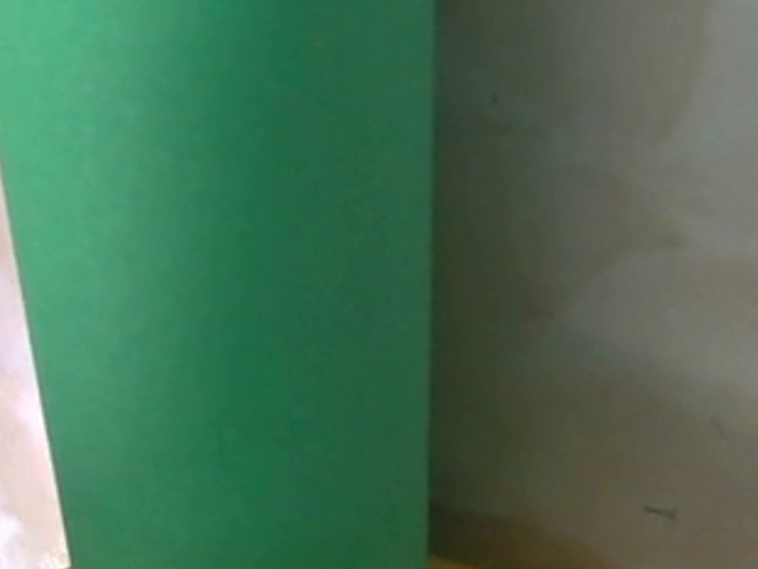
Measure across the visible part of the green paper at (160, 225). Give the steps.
Real span ≈ 2.5 cm
Endpoints: (13, 225), (428, 225)
Span in pixels = 428 - 13 = 415 px
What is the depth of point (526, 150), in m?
0.075
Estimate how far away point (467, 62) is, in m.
0.076
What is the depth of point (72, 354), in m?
0.058
